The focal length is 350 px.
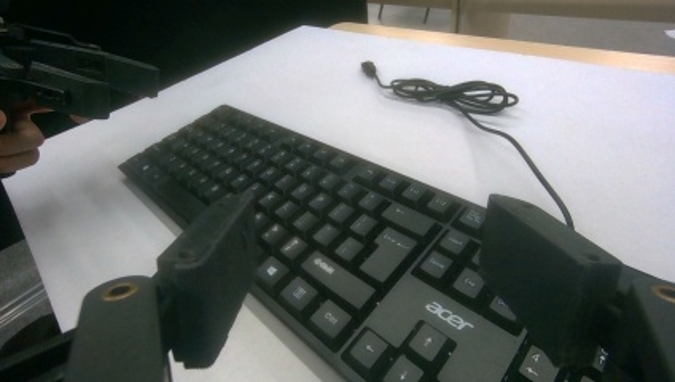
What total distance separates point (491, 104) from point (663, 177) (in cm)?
13.5

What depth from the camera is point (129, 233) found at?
27.5 cm

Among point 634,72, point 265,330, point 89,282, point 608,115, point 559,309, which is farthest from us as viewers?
point 634,72

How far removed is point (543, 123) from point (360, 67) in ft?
0.784

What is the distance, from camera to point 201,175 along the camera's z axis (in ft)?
0.941

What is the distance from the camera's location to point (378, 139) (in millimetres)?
321

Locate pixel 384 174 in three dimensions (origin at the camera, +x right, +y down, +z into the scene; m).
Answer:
(0.034, -0.012, 0.246)

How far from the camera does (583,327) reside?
68 millimetres

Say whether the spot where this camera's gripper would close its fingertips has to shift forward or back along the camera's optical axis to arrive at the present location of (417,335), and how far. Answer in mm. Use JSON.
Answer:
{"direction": "forward", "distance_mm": 48}

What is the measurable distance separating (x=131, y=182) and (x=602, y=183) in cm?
39.1

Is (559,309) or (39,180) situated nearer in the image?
(559,309)

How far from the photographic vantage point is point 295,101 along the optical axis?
40.8 cm

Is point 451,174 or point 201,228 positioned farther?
point 451,174

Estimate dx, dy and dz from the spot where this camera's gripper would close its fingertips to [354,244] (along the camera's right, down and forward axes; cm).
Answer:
(0.1, 2.5, 9.2)

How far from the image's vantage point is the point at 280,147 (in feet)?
0.991

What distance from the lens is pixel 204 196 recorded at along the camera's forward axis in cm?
26.5

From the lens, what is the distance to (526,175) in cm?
25.3

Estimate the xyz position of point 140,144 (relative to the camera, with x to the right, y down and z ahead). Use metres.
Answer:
(-0.220, -0.053, 0.386)

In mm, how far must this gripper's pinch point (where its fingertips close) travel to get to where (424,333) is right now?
83

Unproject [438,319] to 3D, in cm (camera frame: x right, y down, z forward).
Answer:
(4.9, 6.1, 16.5)

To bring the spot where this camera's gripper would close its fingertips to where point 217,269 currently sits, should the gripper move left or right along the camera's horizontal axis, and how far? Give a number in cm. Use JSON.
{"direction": "left", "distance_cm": 3.4}

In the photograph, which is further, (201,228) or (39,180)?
(39,180)

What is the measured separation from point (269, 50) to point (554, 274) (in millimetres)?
568

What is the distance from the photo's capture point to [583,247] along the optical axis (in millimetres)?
69

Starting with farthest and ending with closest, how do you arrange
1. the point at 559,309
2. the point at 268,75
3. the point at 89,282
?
the point at 268,75 → the point at 89,282 → the point at 559,309

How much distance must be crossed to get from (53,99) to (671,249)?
0.369 meters

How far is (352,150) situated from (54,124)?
0.411m
